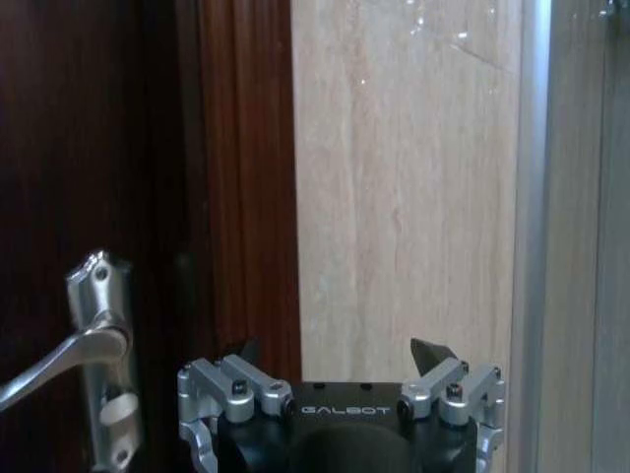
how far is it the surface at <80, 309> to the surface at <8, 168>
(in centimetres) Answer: about 9.0 cm
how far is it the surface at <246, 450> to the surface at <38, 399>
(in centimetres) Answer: about 23.3 cm
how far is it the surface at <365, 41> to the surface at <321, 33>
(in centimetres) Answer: about 5.4 cm
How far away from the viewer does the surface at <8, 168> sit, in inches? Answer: about 8.9 in
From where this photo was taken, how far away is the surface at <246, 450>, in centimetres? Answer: about 10.9 cm
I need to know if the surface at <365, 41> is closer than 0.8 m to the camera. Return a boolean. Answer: true
